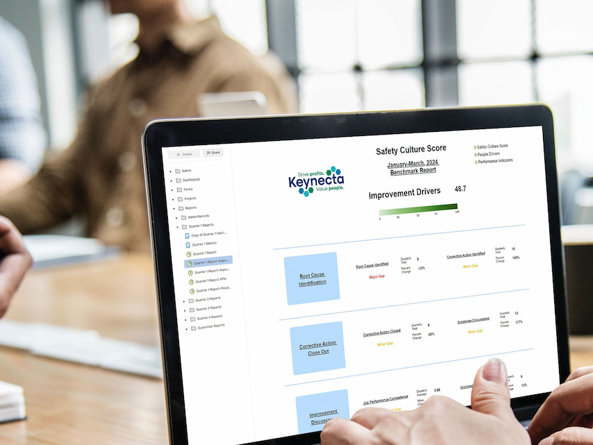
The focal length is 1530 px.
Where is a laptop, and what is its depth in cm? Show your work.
Location: (352, 296)
Edges: (161, 340), (561, 243)
Size in the image = sqrt((561 - 161)^2 + (340 - 243)^2) = 412 px
True size ≈ 24.2 cm
Depth = focal length * true size / size in the image = 1530 * 24.2 / 412 = 89.9 cm
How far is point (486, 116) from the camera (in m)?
0.95
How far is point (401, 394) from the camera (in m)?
0.92
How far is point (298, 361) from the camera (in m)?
0.89
